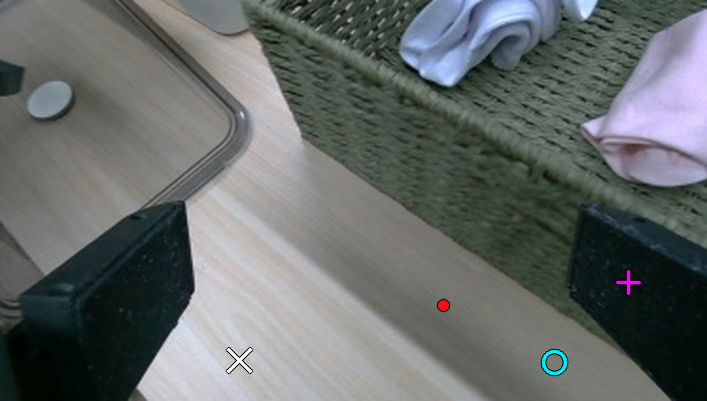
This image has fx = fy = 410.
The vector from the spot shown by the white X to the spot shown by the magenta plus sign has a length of 20.5 cm.
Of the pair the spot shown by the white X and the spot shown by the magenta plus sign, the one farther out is the spot shown by the white X.
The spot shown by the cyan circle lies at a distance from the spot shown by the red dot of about 6.2 cm.
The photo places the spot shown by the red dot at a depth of 23.2 cm.
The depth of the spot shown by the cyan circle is 21.7 cm.
